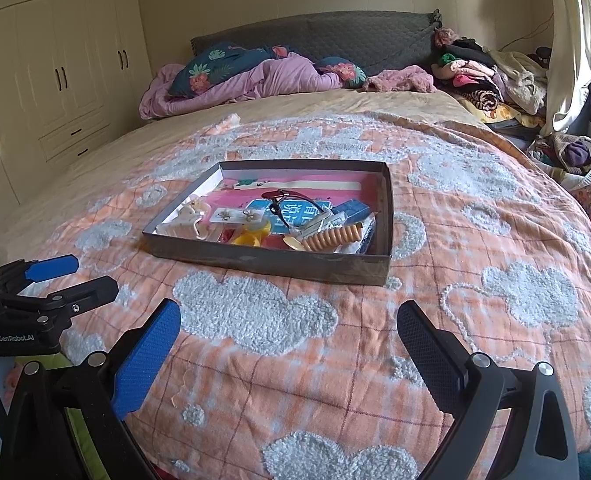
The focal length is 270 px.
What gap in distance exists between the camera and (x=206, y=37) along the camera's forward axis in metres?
1.851

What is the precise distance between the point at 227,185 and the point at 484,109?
1517 millimetres

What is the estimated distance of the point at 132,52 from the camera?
6.276 ft

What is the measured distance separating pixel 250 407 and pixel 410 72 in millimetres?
1710

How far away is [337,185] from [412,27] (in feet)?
6.358

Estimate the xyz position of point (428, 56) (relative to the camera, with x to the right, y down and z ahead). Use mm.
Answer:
(1001, -1337, 1469)

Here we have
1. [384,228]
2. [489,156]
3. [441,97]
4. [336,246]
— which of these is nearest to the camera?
[336,246]

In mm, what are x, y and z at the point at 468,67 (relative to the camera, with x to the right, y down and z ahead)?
(1037, -1000, 1095)

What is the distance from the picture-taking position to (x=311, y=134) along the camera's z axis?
2.206ft

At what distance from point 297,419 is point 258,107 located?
126.2cm

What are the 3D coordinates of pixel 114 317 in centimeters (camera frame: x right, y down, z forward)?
(-21.1, 9.4, 25.4)

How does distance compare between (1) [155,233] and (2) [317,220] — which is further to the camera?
(1) [155,233]

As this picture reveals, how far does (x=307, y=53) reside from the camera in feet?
5.651

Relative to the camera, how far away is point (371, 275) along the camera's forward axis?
0.252m

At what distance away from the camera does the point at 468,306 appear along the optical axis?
0.212 metres

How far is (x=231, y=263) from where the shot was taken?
293 millimetres

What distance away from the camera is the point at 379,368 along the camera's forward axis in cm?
18.9

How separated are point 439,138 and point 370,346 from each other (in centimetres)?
60.9

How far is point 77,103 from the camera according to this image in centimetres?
153.0

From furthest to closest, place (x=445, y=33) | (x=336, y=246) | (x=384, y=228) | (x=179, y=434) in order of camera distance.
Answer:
(x=445, y=33)
(x=384, y=228)
(x=336, y=246)
(x=179, y=434)

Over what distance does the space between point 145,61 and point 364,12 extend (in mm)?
2299

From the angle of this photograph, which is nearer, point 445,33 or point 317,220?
point 317,220

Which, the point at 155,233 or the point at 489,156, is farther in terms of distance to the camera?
the point at 489,156
